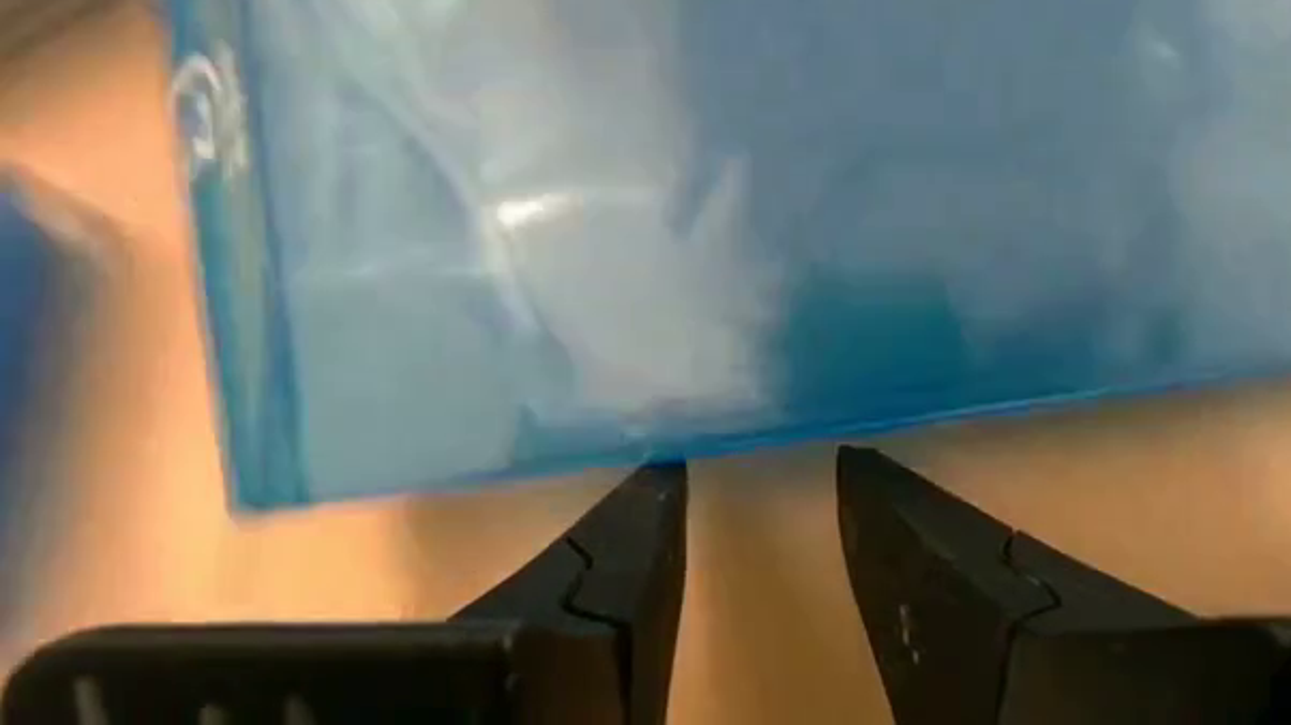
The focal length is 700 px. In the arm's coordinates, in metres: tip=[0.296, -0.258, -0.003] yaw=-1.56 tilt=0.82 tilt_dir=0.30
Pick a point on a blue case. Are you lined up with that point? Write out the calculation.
Blue case: pixel (650, 206)
Where the gripper would land if lowered vertically: (771, 483)
Error right in the image ≈ -0.020 m
Error up in the image ≈ 0.056 m
Image right, in the arm's axes = (cos(yaw), sin(yaw)) = (cos(-1.56), sin(-1.56)) = (0.011, -1.000)
Image up, in the arm's axes = (-sin(yaw), cos(yaw)) = (1.000, 0.011)
Move = error right × image right + error up × image up = -0.020 × (0.011, -1.000) + 0.056 × (1.000, 0.011) = (0.056, 0.021) m
Goal = tip + move = (0.296, -0.258) + (0.056, 0.021) = (0.352, -0.237) m
Distance to move = √(0.056² + 0.021²) = 0.060 m
Lined up (within 0.02 m)? 0.060 ≥ 0.02, so no
